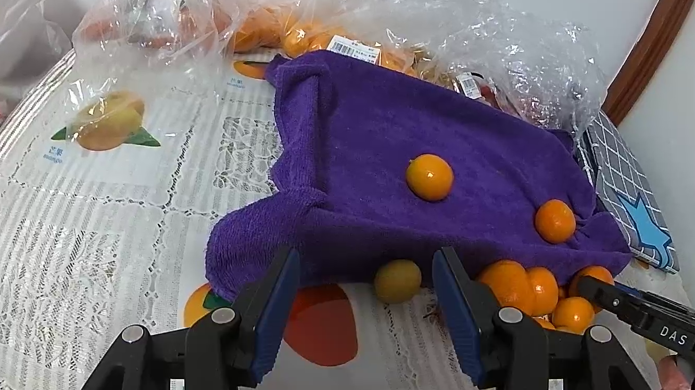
[request] gripper aperture needed for the small orange @ 428,171, in centimetres?
[reply] About 3.5 cm.
[request] depth from camera for the purple towel
In centimetres, please.
[reply] The depth is 27.6 cm.
[request] Between the purple towel @ 352,122 and the small orange @ 428,171, how far is it, in centimetres?
[reply] Roughly 9.0 cm.
[request] Distance from camera: which is greater, the small orange @ 428,171 or the small yellow-green fruit @ 399,277?
[reply] The small orange is farther.
